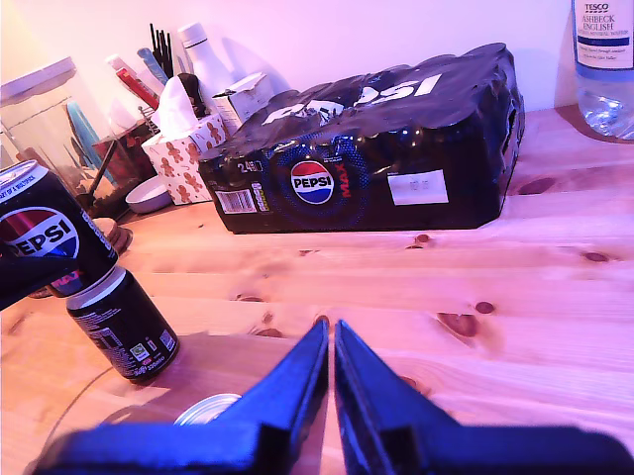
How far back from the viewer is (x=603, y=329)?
1.086 feet

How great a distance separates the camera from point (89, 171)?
3.169 feet

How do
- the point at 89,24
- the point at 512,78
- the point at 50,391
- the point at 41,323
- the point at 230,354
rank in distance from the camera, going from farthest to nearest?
1. the point at 89,24
2. the point at 41,323
3. the point at 512,78
4. the point at 50,391
5. the point at 230,354

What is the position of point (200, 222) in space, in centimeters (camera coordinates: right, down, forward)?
(-20.6, -3.0, 74.7)

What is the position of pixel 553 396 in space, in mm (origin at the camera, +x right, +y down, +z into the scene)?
(154, 105, 302)

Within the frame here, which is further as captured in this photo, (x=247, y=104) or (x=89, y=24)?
(x=89, y=24)

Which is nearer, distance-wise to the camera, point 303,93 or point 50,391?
point 50,391

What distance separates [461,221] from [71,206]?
1.234 ft

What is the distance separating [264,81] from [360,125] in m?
0.35

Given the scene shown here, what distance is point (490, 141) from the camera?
18.08 inches

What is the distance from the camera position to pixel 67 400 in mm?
478

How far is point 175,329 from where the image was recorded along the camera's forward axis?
51.7 centimetres

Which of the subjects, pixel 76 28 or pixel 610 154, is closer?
pixel 610 154

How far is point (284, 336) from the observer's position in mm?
443

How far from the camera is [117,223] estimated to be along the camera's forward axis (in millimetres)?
883

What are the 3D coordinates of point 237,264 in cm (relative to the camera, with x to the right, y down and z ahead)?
(-11.4, 3.3, 59.1)

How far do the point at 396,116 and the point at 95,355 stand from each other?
0.44m

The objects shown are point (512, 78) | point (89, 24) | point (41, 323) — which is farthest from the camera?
point (89, 24)

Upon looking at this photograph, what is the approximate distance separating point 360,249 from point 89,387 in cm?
33.0

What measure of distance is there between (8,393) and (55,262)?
0.865 ft

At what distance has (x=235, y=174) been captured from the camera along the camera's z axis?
0.59 metres

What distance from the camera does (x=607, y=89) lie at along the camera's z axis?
49.4 centimetres

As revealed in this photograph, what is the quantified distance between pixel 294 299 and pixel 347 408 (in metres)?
0.39
